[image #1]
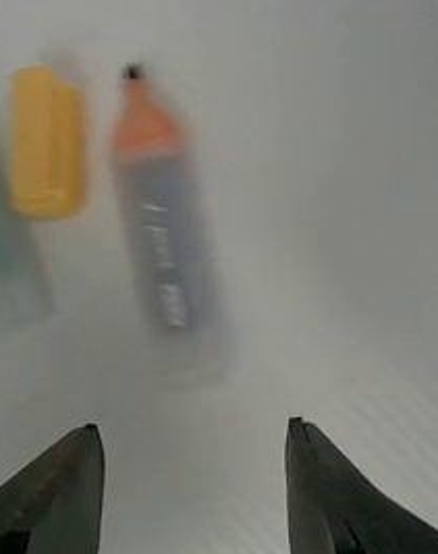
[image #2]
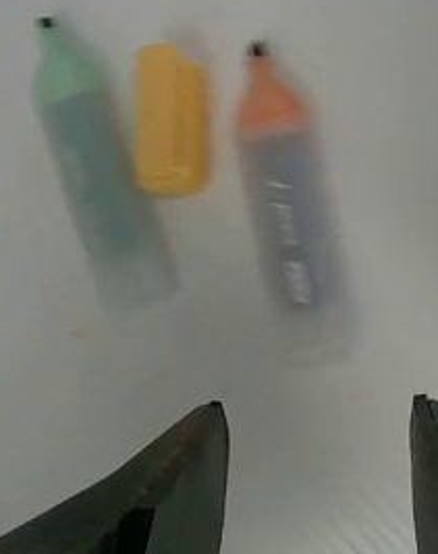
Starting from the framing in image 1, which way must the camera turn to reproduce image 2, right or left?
left
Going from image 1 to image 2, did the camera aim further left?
yes
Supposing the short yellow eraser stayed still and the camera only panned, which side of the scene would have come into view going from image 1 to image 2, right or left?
left
